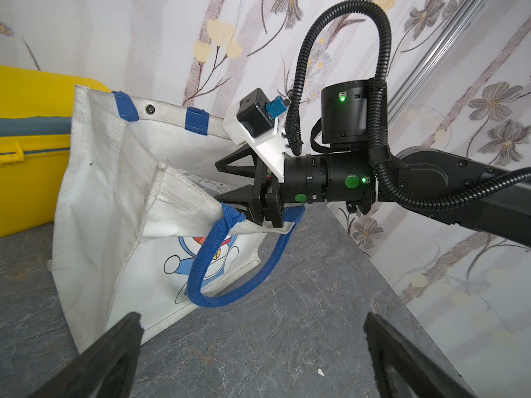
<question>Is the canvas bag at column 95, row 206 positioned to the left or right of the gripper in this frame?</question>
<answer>left</answer>
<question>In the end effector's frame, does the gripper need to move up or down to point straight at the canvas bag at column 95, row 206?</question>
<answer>down</answer>
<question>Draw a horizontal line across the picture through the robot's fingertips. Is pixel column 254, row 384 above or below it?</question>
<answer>below</answer>
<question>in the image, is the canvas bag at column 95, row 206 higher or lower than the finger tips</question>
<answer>higher</answer>
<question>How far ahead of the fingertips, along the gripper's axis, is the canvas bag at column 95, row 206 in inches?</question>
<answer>5.5 in</answer>
